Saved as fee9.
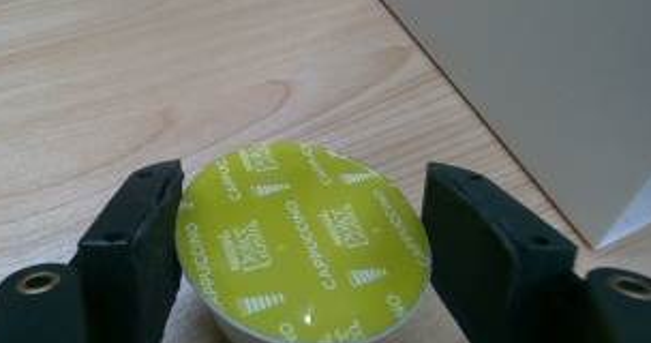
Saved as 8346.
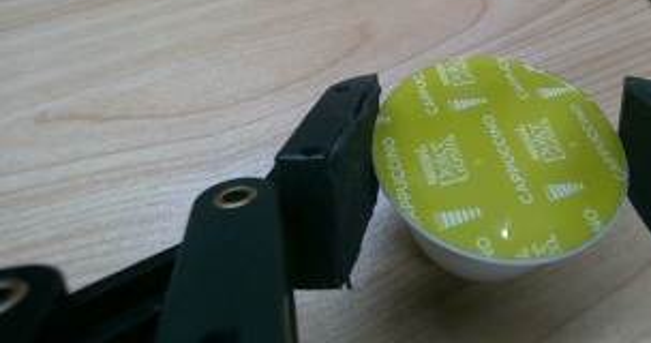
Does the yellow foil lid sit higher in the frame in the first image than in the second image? No.
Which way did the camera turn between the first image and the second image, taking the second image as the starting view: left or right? Right.
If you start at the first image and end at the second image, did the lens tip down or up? Down.
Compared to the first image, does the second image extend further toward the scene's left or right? Left.
